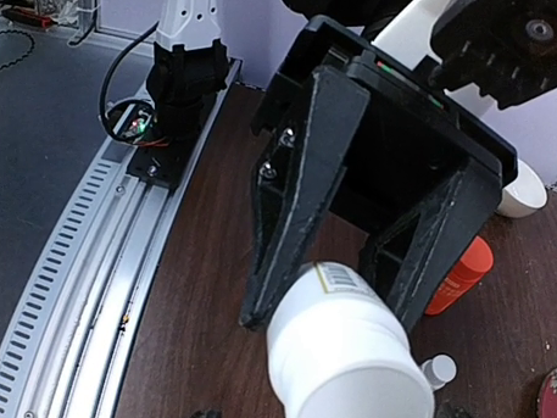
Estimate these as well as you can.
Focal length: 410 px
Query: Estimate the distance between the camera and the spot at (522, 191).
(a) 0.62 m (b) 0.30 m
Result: a
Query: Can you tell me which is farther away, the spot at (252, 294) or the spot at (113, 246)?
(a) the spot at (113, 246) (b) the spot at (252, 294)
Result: a
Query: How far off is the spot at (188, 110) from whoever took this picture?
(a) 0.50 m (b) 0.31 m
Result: a
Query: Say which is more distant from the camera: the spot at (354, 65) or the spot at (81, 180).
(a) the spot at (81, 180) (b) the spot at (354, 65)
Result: a
